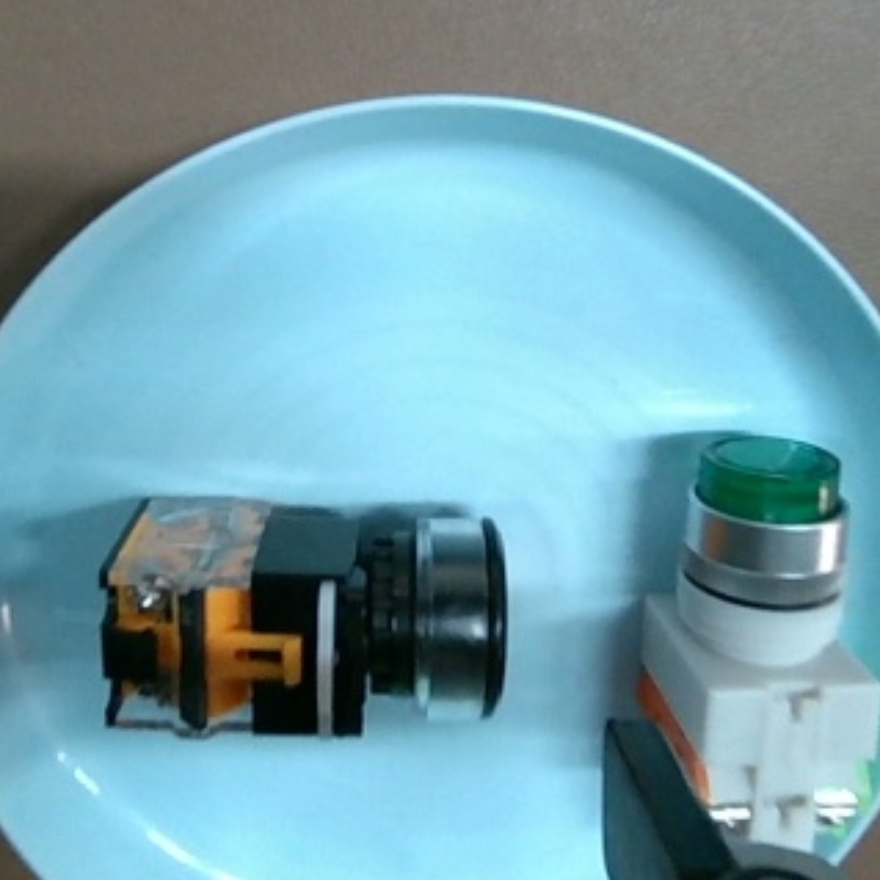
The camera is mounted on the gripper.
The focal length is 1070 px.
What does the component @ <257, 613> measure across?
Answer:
3.8 centimeters
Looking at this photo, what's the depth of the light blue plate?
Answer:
19.4 centimeters
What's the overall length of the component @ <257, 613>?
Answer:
6.6 centimeters
